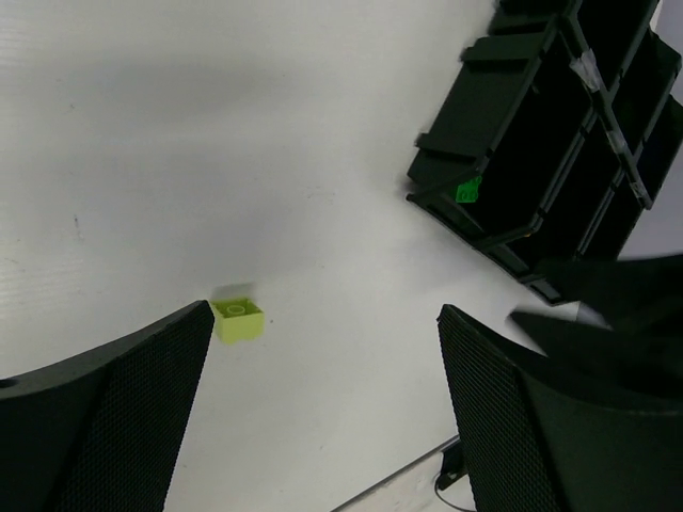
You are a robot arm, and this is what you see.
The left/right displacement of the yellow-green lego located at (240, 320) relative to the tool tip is 7 cm left.
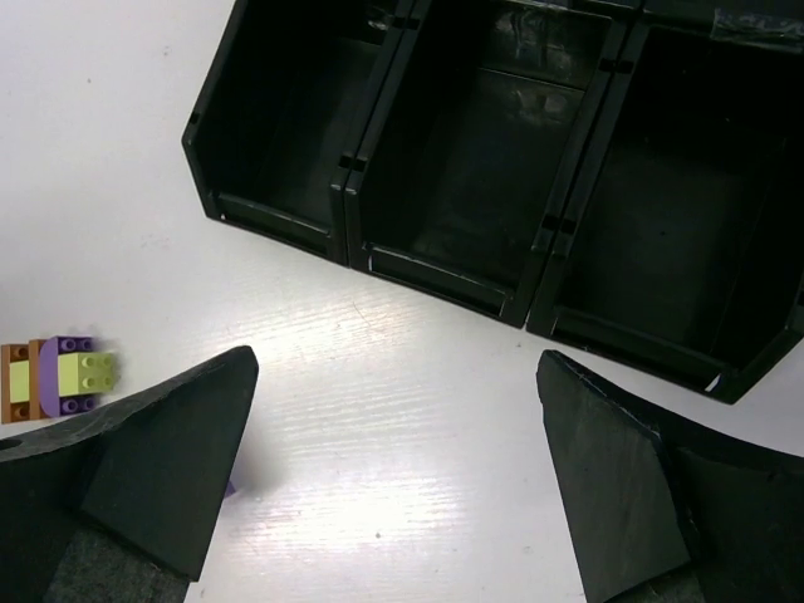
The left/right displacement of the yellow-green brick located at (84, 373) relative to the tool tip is 25 cm left.
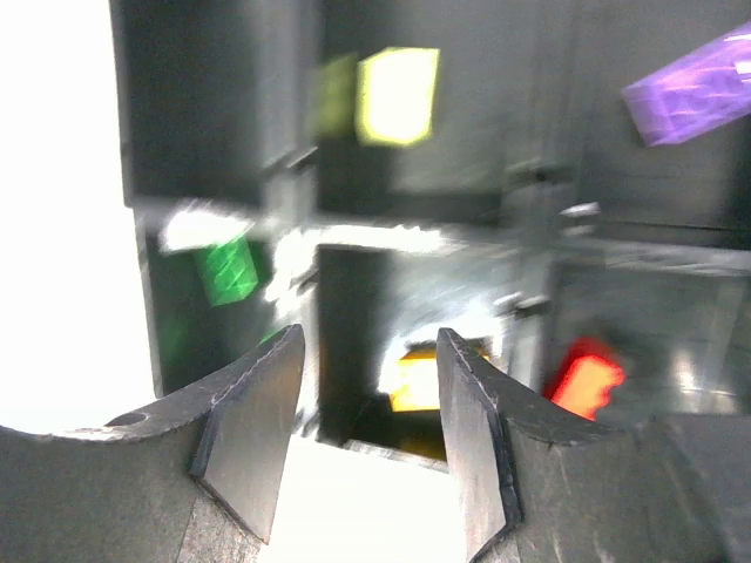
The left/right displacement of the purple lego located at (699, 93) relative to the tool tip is 15 cm right.
